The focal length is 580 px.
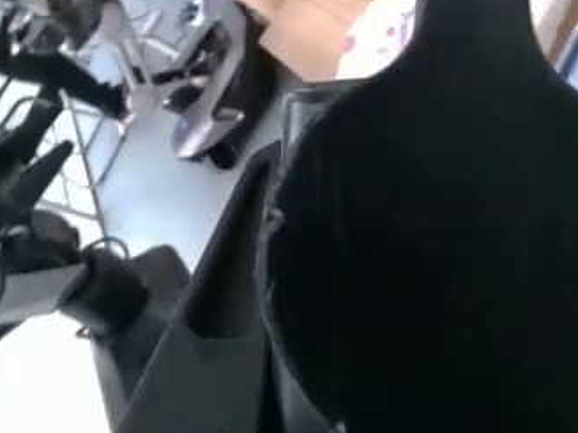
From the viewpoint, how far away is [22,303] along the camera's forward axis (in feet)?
1.925

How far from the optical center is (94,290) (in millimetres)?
637

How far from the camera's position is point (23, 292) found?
587 millimetres

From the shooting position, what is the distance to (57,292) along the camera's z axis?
0.607 metres

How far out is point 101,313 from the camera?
2.134 ft

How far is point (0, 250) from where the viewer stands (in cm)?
56.3

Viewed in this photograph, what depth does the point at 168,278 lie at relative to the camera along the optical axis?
2.289ft

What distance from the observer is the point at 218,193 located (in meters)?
2.163

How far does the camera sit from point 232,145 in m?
2.101
